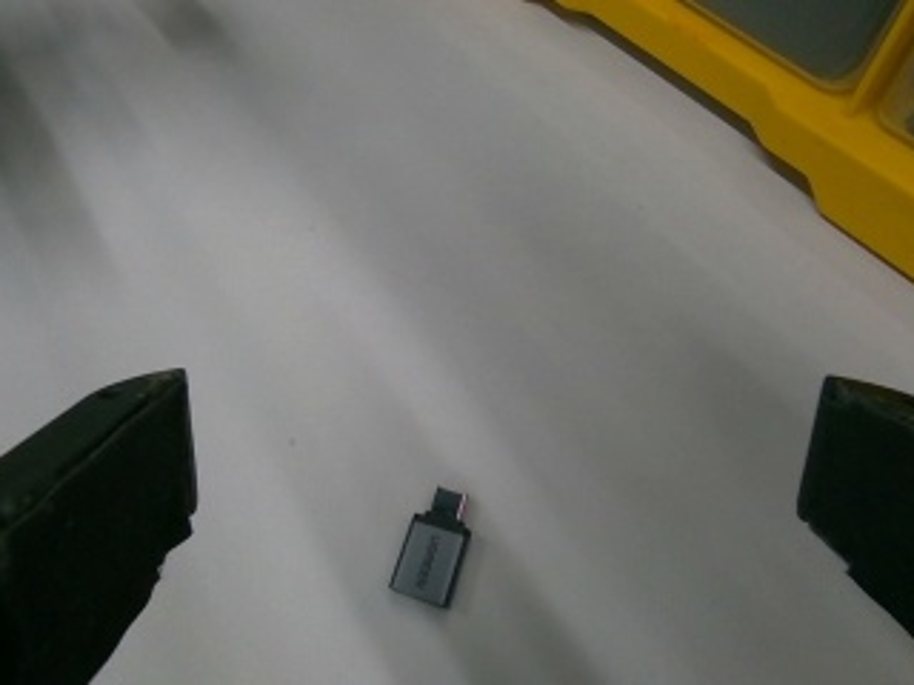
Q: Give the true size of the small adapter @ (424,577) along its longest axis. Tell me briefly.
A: Around 2.6 centimeters long.
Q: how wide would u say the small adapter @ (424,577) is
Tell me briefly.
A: Probably around 1.5 centimeters.
